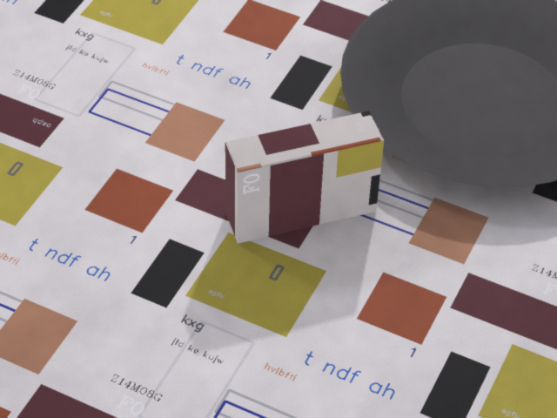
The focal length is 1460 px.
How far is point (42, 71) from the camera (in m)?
0.962
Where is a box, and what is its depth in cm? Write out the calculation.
Position in the image: (303, 176)
Endpoints: (226, 193), (381, 160)
Apparent size = √((381 − 226)² + (193 − 160)²) = 158 px
True size ≈ 9.3 cm
Distance = focal length × true size ÷ apparent size = 1460 × 9.3 ÷ 158 = 85.9 cm
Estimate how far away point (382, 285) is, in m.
0.851
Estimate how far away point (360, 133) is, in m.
0.843
